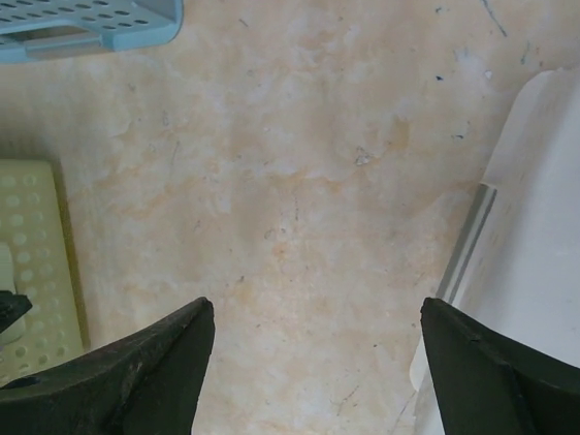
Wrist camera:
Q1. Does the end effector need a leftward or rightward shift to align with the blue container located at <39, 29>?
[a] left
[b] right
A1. [a] left

